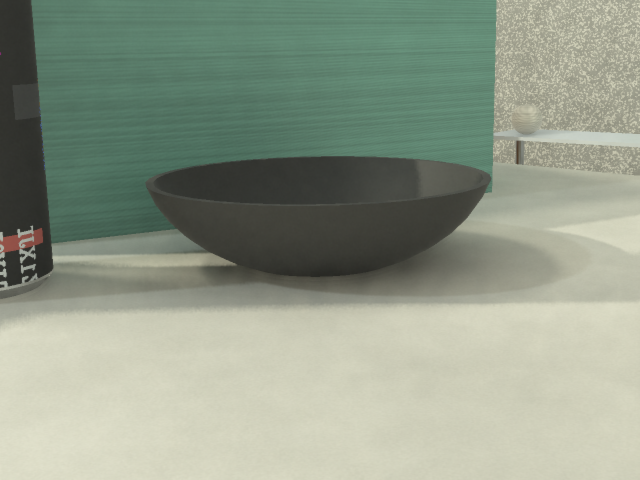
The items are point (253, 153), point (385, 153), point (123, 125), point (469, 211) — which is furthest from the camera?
point (385, 153)

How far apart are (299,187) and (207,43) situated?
0.260ft

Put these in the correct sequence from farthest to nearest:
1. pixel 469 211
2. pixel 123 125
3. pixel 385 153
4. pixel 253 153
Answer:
pixel 385 153 > pixel 253 153 > pixel 123 125 > pixel 469 211

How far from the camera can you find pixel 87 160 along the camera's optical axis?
1.288 feet

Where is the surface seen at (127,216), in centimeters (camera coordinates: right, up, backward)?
(-8.8, 1.1, -40.6)

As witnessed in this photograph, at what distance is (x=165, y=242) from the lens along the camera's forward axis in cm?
38.9

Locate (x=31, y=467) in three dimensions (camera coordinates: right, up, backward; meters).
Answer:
(-0.059, -0.046, -0.180)

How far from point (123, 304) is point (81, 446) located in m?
0.109

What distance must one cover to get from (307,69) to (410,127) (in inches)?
2.73

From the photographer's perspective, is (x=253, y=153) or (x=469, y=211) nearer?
(x=469, y=211)

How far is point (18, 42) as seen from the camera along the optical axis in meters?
0.294

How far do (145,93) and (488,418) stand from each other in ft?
0.837

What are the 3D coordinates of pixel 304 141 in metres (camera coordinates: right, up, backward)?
(-0.008, 0.049, -0.443)

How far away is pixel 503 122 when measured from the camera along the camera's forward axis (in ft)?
9.693

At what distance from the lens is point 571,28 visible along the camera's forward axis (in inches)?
108.24

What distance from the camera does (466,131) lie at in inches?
19.35

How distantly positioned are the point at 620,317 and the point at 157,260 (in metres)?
0.179

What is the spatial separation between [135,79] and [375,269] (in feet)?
0.487

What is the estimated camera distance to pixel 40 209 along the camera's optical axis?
310 mm

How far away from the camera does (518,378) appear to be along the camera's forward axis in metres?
0.223

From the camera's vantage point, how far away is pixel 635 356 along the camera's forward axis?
9.34 inches

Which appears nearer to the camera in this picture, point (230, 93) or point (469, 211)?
point (469, 211)
